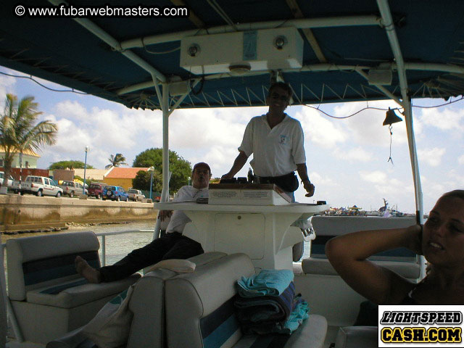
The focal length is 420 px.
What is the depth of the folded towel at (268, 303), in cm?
185.8
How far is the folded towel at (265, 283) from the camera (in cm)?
192.7
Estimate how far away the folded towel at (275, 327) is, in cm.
188.7
